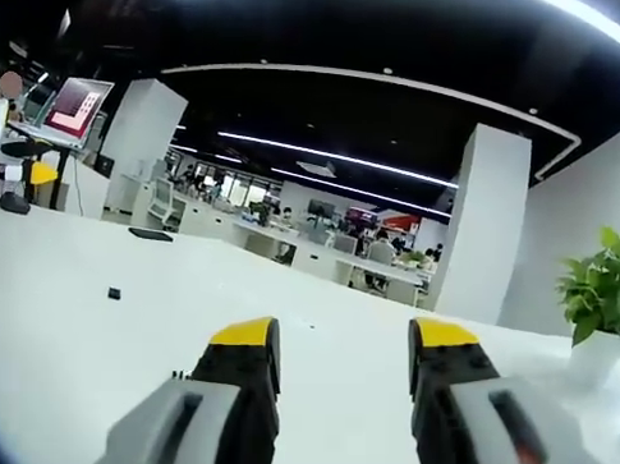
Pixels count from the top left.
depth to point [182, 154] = 4.8 metres
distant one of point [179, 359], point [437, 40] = point [437, 40]
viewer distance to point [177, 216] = 3.2 metres
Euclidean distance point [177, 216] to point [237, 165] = 1.7 metres
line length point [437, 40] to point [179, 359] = 2.4 metres
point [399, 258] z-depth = 4.2 metres
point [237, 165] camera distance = 4.5 metres
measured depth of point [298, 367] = 0.3 metres
